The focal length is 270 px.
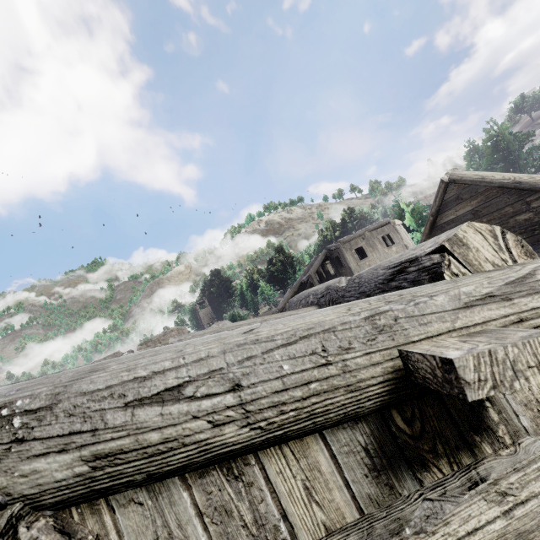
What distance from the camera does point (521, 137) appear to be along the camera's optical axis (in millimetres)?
26781

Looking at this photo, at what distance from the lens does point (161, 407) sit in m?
0.84

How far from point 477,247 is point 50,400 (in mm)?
1835

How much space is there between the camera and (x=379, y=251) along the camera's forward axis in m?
19.8

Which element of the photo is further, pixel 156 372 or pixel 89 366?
pixel 89 366

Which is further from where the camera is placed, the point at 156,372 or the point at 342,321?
the point at 342,321

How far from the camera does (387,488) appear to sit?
0.94 metres

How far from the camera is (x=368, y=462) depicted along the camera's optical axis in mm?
956

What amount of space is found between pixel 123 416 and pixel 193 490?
1.12 feet

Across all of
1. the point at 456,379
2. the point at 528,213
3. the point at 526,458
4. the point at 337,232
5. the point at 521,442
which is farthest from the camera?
the point at 337,232

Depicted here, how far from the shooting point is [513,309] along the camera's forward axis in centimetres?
105

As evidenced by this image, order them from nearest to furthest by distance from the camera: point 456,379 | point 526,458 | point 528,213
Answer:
point 456,379, point 526,458, point 528,213

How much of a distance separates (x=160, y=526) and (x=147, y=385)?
0.44m

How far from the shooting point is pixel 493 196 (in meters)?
8.12

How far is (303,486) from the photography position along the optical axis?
0.92m

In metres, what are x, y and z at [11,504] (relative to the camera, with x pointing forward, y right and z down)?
(0.78, -0.75, 0.68)

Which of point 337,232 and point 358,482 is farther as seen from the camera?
point 337,232

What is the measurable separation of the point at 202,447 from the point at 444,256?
1.29 metres

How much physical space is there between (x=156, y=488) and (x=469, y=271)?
155 centimetres

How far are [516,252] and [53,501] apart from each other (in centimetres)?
209

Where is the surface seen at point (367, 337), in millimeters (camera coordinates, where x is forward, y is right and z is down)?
(977, 353, 243)

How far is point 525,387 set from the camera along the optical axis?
105 cm

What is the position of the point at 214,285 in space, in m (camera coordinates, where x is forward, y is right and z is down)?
(76.94, -15.75, 4.45)
